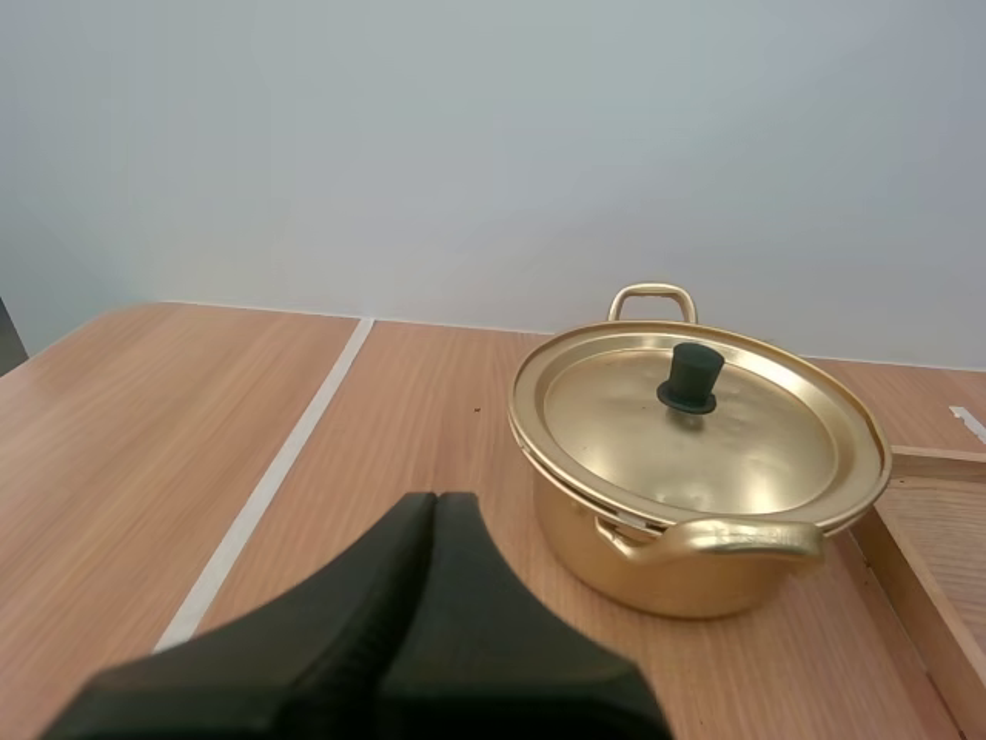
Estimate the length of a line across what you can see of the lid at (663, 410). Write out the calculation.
Physical size ~ 16.7 cm
Edges: (547, 343), (851, 519)
Size in pixels = sqrt((851 - 547)**2 + (519 - 343)**2) = 351 px
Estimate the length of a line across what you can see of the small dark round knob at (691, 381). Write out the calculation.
Physical size ~ 3.1 cm
Edges: (682, 411), (703, 346)
Size in pixels = sqrt((703 - 682)**2 + (411 - 346)**2) = 68 px
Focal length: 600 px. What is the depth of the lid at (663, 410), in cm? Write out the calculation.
Distance from the camera = focal length * physical size / size in pixels = 600 * 16.7 / 351 = 28.5 cm
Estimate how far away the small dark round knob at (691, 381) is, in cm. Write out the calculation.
Distance from the camera = focal length * physical size / size in pixels = 600 * 3.1 / 68 = 27.4 cm
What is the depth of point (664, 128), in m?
0.413
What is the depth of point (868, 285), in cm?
45.6
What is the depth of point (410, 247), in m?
0.474
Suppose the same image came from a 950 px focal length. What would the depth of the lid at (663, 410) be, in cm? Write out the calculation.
Distance from the camera = focal length * physical size / size in pixels = 950 * 16.7 / 351 = 45.2 cm
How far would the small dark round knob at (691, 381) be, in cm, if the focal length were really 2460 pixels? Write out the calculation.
Distance from the camera = focal length * physical size / size in pixels = 2460 * 3.1 / 68 = 112.1 cm
